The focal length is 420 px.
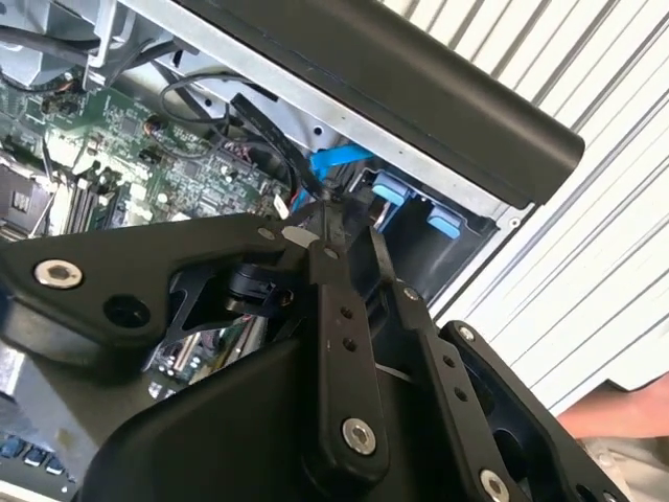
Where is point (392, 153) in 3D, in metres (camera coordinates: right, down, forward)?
(0.025, -0.041, 0.178)

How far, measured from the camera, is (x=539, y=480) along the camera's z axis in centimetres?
8.6

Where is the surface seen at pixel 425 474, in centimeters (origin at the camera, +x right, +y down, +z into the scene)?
(1.7, 4.1, 7.4)

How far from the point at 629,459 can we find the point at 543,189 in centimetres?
73.0

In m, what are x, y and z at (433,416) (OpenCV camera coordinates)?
(0.020, 0.034, 0.083)

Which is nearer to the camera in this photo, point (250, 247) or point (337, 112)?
point (250, 247)

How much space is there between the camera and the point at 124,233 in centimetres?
8.7

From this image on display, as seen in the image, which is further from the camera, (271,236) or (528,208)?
(528,208)

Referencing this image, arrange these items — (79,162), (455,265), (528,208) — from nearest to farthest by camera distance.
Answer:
(528,208) → (455,265) → (79,162)

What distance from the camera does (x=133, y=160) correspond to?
0.358 meters

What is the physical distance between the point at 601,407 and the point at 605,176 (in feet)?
1.392

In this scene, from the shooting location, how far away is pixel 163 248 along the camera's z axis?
0.088m

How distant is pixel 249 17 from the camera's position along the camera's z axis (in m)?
0.160

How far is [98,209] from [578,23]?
1.305 ft

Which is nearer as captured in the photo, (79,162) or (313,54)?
(313,54)

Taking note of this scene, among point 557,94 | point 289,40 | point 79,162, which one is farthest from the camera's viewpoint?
point 79,162

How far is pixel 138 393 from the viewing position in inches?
2.69

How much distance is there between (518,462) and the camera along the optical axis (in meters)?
0.093

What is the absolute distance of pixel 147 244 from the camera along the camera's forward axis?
0.286ft

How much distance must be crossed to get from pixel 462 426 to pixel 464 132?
12.6 centimetres

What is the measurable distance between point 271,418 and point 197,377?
1.416 feet

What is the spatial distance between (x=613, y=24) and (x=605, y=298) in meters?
0.233

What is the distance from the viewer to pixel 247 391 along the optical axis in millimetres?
73
